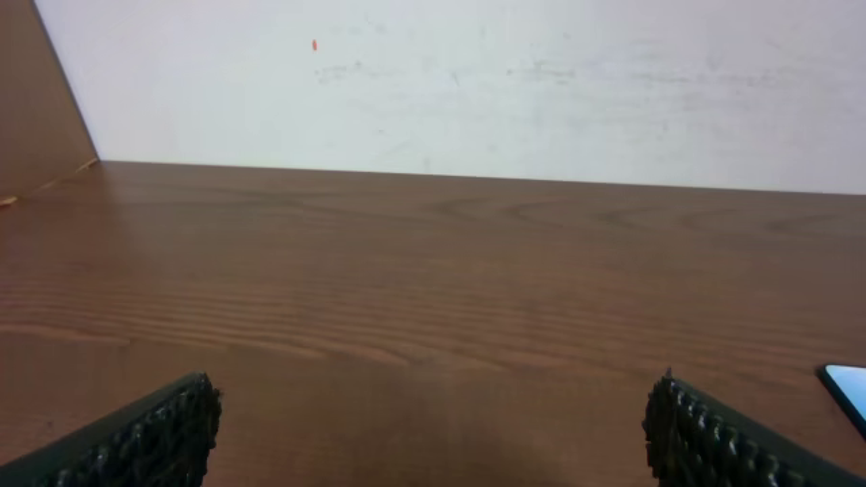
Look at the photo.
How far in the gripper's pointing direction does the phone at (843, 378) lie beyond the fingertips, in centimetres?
16.2 centimetres

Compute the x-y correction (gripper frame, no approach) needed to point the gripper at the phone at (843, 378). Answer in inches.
11.2 inches to the right, then 5.7 inches down

